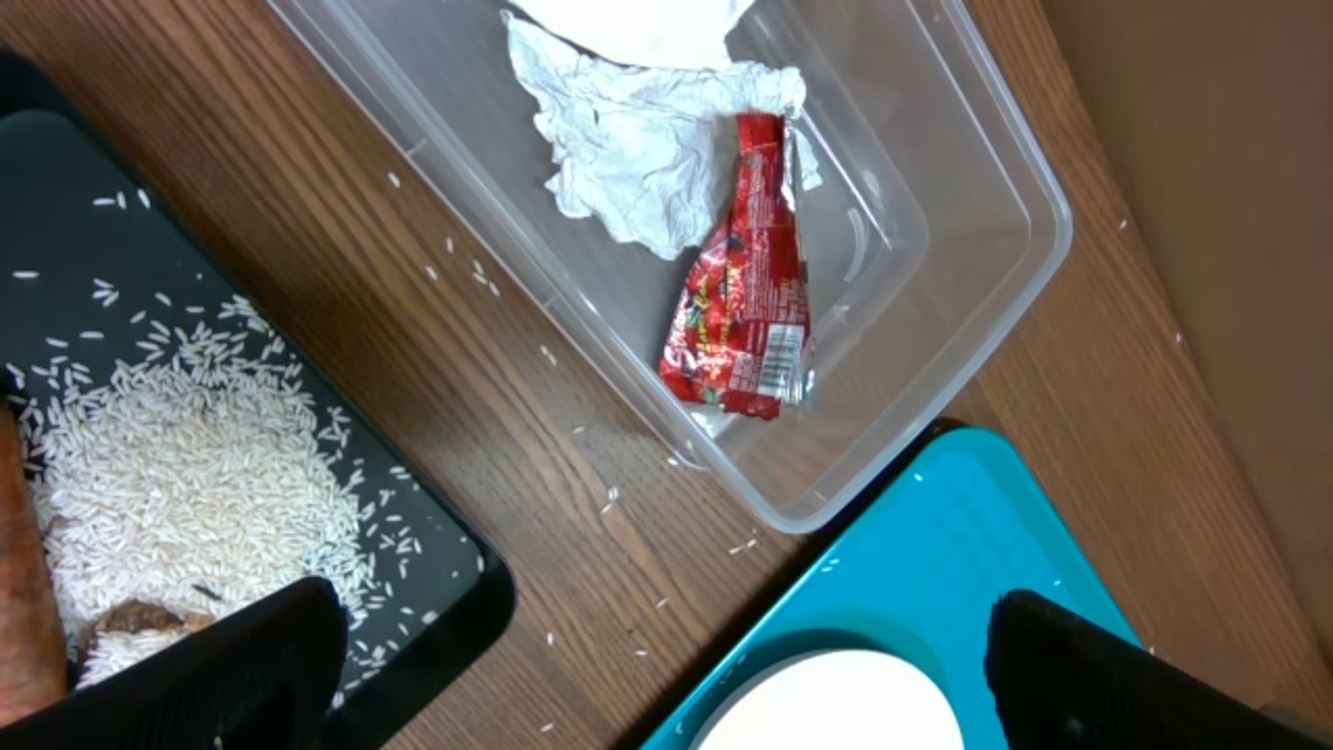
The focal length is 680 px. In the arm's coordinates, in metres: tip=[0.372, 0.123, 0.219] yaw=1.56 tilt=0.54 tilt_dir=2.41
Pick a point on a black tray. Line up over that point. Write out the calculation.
Black tray: at (76, 240)
Where the gripper would land: (481, 422)
Gap right in the image ~ -0.144 m
Gap up in the image ~ 0.072 m
Image right, in the arm's axes = (cos(yaw), sin(yaw)) = (cos(1.56), sin(1.56)) = (0.011, 1.000)
Image up, in the arm's axes = (-sin(yaw), cos(yaw)) = (-1.000, 0.011)
Move = gap right * image right + gap up * image up = -0.144 * (0.011, 1.000) + 0.072 * (-1.000, 0.011) = (-0.074, -0.143) m
New position = tip + move = (0.372, 0.123) + (-0.074, -0.143) = (0.298, -0.020) m
Length of the move = sqrt((-0.074)**2 + (-0.143)**2) = 0.161 m
Lined up already (within 0.02 m)? 0.161 >= 0.02, so no
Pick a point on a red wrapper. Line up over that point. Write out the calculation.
Red wrapper: at (738, 336)
Where the gripper would land: (481, 422)
Gap right in the image ~ 0.113 m
Gap up in the image ~ 0.039 m
Image right, in the arm's axes = (cos(yaw), sin(yaw)) = (cos(1.56), sin(1.56)) = (0.011, 1.000)
Image up, in the arm's axes = (-sin(yaw), cos(yaw)) = (-1.000, 0.011)
Move = gap right * image right + gap up * image up = 0.113 * (0.011, 1.000) + 0.039 * (-1.000, 0.011) = (-0.038, 0.113) m
New position = tip + move = (0.372, 0.123) + (-0.038, 0.113) = (0.334, 0.236) m
Length of the move = sqrt((-0.038)**2 + 0.113**2) = 0.119 m
Lined up already (within 0.02 m)? 0.119 >= 0.02, so no
